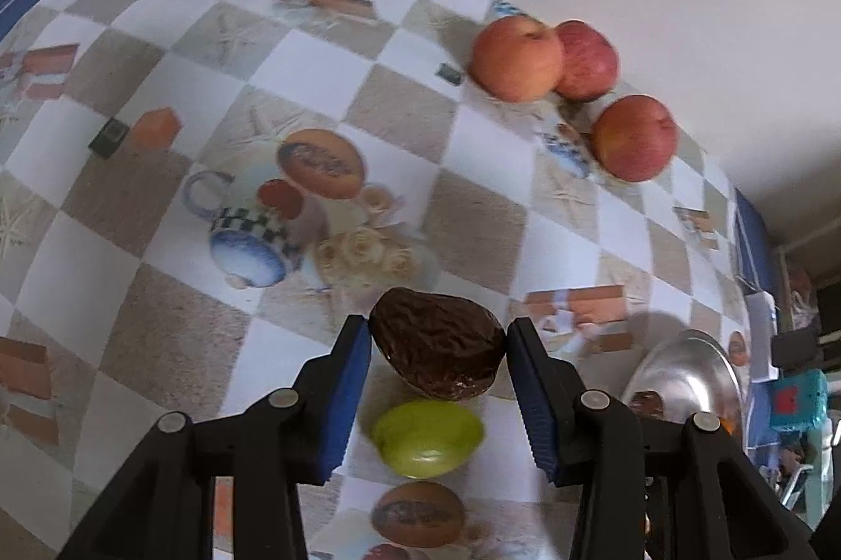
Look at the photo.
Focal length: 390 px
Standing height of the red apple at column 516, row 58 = 0.051 meters
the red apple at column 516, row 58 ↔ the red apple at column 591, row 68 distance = 0.093 meters
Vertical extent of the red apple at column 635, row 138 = 0.056 meters
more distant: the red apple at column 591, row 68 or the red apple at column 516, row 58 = The red apple at column 591, row 68
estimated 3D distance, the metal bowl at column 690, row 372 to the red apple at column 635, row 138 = 0.211 meters
